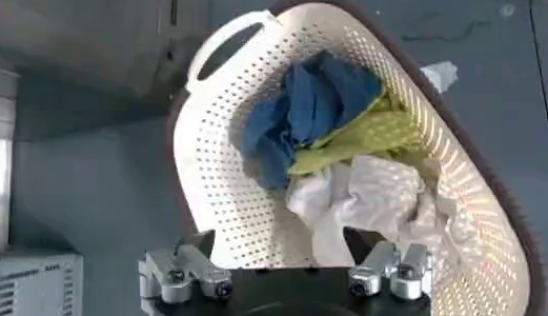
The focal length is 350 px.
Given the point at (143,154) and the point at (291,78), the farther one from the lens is the point at (143,154).
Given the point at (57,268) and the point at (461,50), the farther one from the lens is the point at (57,268).
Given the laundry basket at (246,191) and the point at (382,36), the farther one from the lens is the laundry basket at (246,191).
